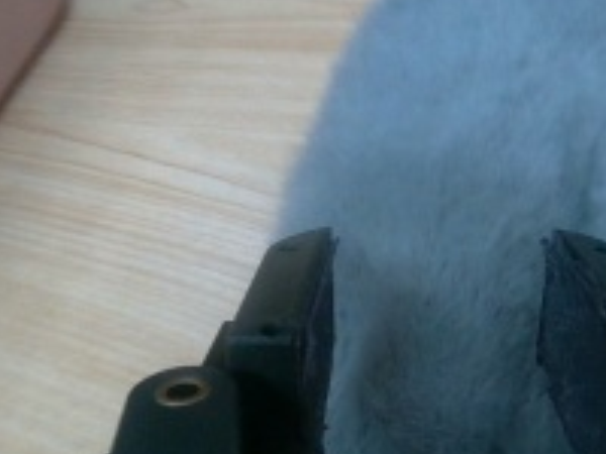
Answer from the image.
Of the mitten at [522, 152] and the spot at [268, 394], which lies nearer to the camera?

Looks like the spot at [268, 394].

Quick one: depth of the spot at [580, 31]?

Roughly 13.9 centimeters.

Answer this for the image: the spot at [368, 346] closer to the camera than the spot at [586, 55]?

yes

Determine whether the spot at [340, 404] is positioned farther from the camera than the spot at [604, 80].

no

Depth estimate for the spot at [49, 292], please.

About 19.0 centimeters.

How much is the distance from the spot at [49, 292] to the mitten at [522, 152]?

About 13.4 centimeters.

